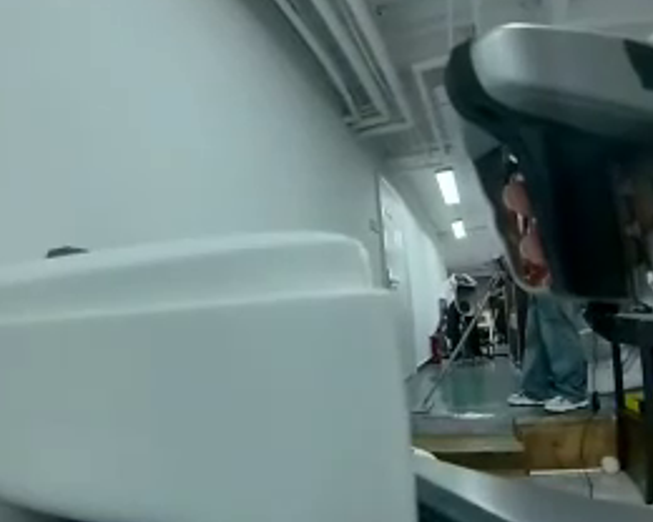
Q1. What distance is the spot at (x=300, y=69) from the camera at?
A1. 2.17 metres.

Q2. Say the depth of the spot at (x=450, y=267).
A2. 4.17 metres.

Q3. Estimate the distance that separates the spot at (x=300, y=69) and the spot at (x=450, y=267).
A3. 2.83 metres.

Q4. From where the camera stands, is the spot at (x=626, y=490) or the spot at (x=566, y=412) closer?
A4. The spot at (x=626, y=490).

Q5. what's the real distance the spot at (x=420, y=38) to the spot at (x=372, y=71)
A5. 0.46 metres.

